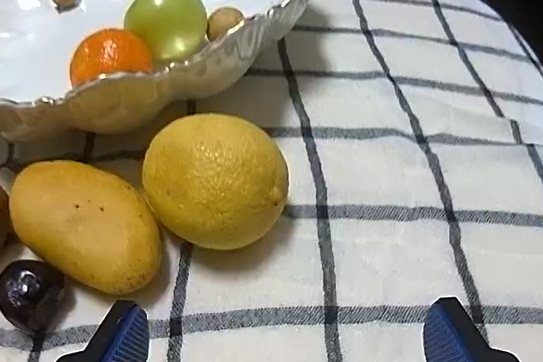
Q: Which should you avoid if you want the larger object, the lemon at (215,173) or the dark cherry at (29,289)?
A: the dark cherry
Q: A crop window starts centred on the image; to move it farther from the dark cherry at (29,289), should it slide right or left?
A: right
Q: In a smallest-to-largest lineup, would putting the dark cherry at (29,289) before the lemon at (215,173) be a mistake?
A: no
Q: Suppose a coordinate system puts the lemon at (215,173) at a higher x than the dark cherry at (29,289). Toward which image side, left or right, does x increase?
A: right
